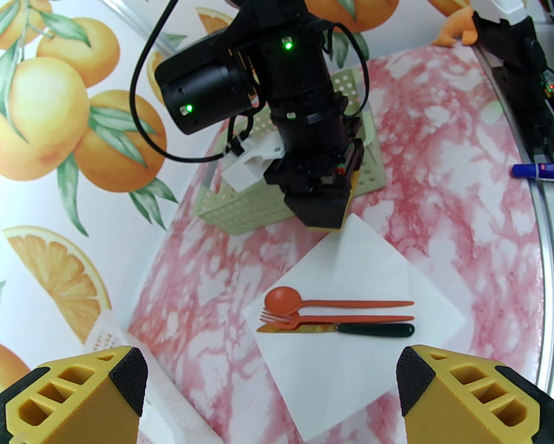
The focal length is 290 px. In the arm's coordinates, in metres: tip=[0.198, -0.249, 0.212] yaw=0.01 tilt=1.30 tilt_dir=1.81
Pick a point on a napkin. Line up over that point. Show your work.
Napkin: pixel (327, 377)
Spot straight below the gripper: (396, 390)
Error right in the image ≈ -0.069 m
Error up in the image ≈ 0.033 m
Image right, in the arm's axes = (cos(yaw), sin(yaw)) = (cos(0.01), sin(0.01)) = (1.000, 0.010)
Image up, in the arm's axes = (-sin(yaw), cos(yaw)) = (-0.010, 1.000)
Move = error right × image right + error up × image up = -0.069 × (1.000, 0.010) + 0.033 × (-0.010, 1.000) = (-0.069, 0.032) m
New position = tip + move = (0.198, -0.249) + (-0.069, 0.032) = (0.129, -0.217) m
Distance to move = √((-0.069)² + 0.032²) = 0.076 m
Lined up before moving (within 0.02 m)? 0.076 ≥ 0.02, so no
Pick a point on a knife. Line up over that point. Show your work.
Knife: pixel (385, 330)
Spot straight below the gripper: (396, 390)
Error right in the image ≈ 0.003 m
Error up in the image ≈ 0.062 m
Image right, in the arm's axes = (cos(yaw), sin(yaw)) = (cos(0.01), sin(0.01)) = (1.000, 0.010)
Image up, in the arm's axes = (-sin(yaw), cos(yaw)) = (-0.010, 1.000)
Move = error right × image right + error up × image up = 0.003 × (1.000, 0.010) + 0.062 × (-0.010, 1.000) = (0.002, 0.062) m
New position = tip + move = (0.198, -0.249) + (0.002, 0.062) = (0.200, -0.187) m
Distance to move = √(0.002² + 0.062²) = 0.062 m
Lined up before moving (within 0.02 m)? 0.062 ≥ 0.02, so no
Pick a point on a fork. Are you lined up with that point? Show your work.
Fork: pixel (285, 322)
Spot straight below the gripper: (396, 390)
Error right in the image ≈ -0.112 m
Error up in the image ≈ 0.108 m
Image right, in the arm's axes = (cos(yaw), sin(yaw)) = (cos(0.01), sin(0.01)) = (1.000, 0.010)
Image up, in the arm's axes = (-sin(yaw), cos(yaw)) = (-0.010, 1.000)
Move = error right × image right + error up × image up = -0.112 × (1.000, 0.010) + 0.108 × (-0.010, 1.000) = (-0.113, 0.107) m
New position = tip + move = (0.198, -0.249) + (-0.113, 0.107) = (0.085, -0.142) m
Distance to move = √((-0.113)² + 0.107²) = 0.156 m
Lined up (within 0.02 m)? 0.156 ≥ 0.02, so no
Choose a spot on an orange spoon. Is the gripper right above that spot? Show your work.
Orange spoon: pixel (283, 301)
Spot straight below the gripper: (396, 390)
Error right in the image ≈ -0.105 m
Error up in the image ≈ 0.129 m
Image right, in the arm's axes = (cos(yaw), sin(yaw)) = (cos(0.01), sin(0.01)) = (1.000, 0.010)
Image up, in the arm's axes = (-sin(yaw), cos(yaw)) = (-0.010, 1.000)
Move = error right × image right + error up × image up = -0.105 × (1.000, 0.010) + 0.129 × (-0.010, 1.000) = (-0.106, 0.128) m
New position = tip + move = (0.198, -0.249) + (-0.106, 0.128) = (0.092, -0.121) m
Distance to move = √((-0.106)² + 0.128²) = 0.166 m
Lined up (within 0.02 m)? 0.166 ≥ 0.02, so no
